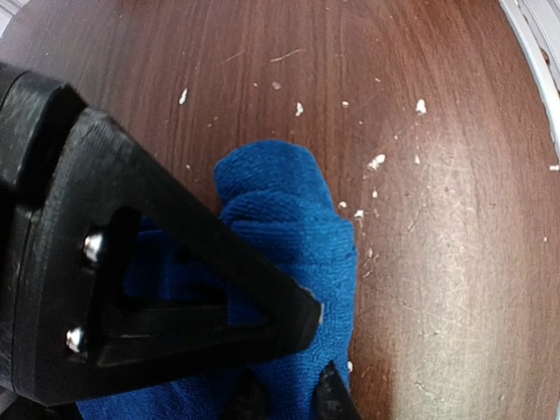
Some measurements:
From the camera's point of view, is the blue towel at (280,219) more than 8 in away?
A) Yes
B) No
Answer:
B
Depth reading at the spot at pixel (238,78)?
A) 5 in
B) 19 in
C) 10 in
Answer:
A
The spot at pixel (226,47) — depth?
A) 8 in
B) 5 in
Answer:
B
